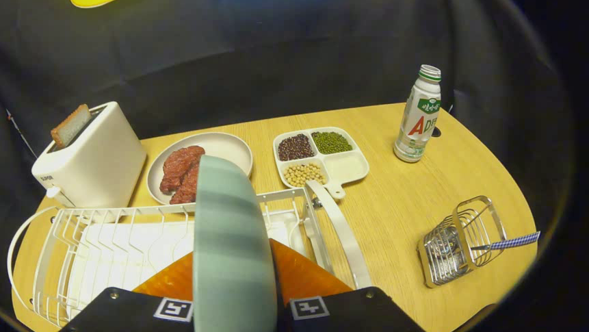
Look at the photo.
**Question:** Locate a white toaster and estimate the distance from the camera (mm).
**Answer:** (92, 163), 225 mm

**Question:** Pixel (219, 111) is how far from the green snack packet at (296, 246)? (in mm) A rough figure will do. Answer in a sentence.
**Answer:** There isn't a green snack packet in this view.

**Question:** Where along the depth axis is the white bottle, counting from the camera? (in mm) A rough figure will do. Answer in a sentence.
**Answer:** The estimated depth of the white bottle from the camera is 308 mm.

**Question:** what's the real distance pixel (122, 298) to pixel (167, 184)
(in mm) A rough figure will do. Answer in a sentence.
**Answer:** The 3D distance between pixel (122, 298) and pixel (167, 184) comes to 310 mm.

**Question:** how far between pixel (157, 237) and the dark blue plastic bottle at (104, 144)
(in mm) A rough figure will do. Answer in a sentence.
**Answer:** No dark blue plastic bottle in view, so I can't say.

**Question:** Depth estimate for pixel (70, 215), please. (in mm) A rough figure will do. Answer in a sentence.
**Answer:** The estimated depth of pixel (70, 215) from the camera is 198 mm.

